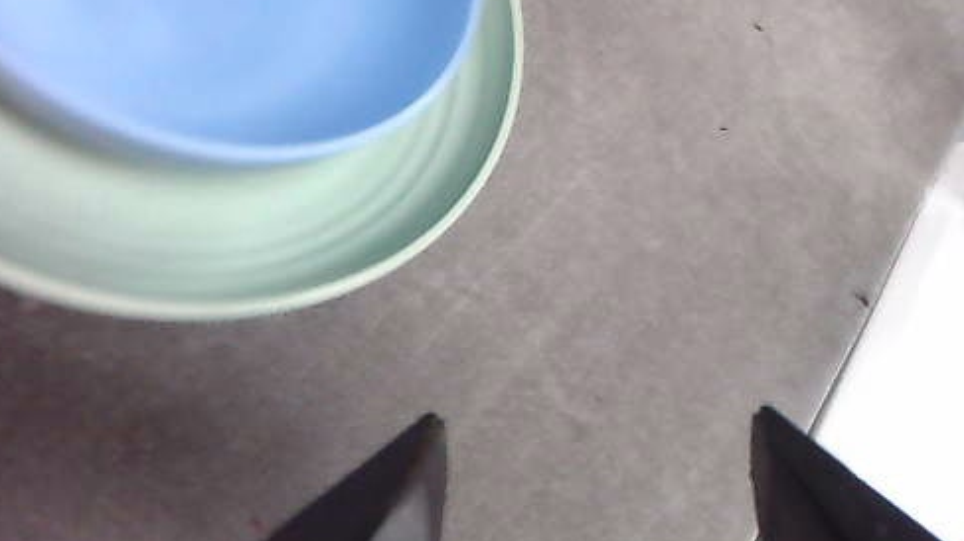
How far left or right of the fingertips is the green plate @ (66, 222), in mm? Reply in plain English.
With respect to the gripper tips, the lateral displacement of the green plate @ (66, 222) is 143 millimetres left.
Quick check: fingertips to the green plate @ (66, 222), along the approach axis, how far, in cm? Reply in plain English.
The approach depth from the fingertips to the green plate @ (66, 222) is about 11.9 centimetres.
